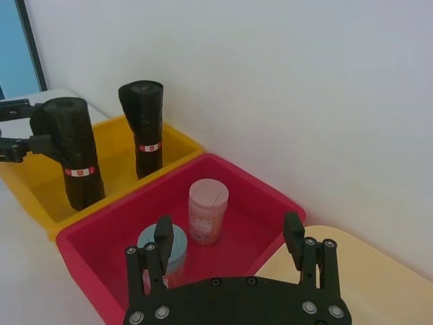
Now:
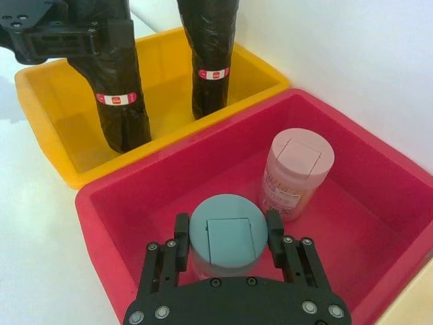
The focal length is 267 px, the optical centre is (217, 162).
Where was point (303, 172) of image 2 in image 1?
[209, 205]
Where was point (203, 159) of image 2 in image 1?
[146, 206]
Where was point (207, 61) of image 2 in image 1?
[144, 139]
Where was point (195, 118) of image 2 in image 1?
[139, 178]
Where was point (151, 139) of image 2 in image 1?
[105, 196]
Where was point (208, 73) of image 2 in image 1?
[145, 147]
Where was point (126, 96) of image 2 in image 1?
[87, 169]
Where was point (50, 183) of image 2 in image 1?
[22, 241]
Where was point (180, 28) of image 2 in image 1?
[124, 115]
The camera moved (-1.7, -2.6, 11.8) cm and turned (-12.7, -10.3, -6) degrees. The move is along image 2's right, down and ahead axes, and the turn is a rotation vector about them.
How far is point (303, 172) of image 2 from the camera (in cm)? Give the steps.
Same point in image 1: (209, 205)
Lens distortion: small
Corrected for the turn = (209, 205) rotated by (12.7, 10.3, 6) degrees = (256, 147)
Disparity in x = 256 − 303 = -47 px
Pixels from centre = 256 − 217 = 39 px
Depth = (focal length × move right − pixels from centre × move ahead) ÷ disparity = (267 × (-1.7) − 39 × 11.8) ÷ (-47) = (-453.9 − 460.2) ÷ (-47) = -914.1 ÷ (-47) = 19.4 cm
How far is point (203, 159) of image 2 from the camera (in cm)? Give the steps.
Same point in image 1: (146, 206)
Lens distortion: small
Corrected for the turn = (146, 206) rotated by (12.7, 10.3, 6) degrees = (195, 141)
Disparity in y = 141 − 159 = -18 px
Pixels from centre = 141 − 162 = -21 px
Depth = (focal length × move down − pixels from centre × move ahead) ÷ disparity = (267 × (-2.6) − (-21) × 11.8) ÷ (-18) = (-694.2 − (-247.8)) ÷ (-18) = -446.4 ÷ (-18) = 24.8 cm
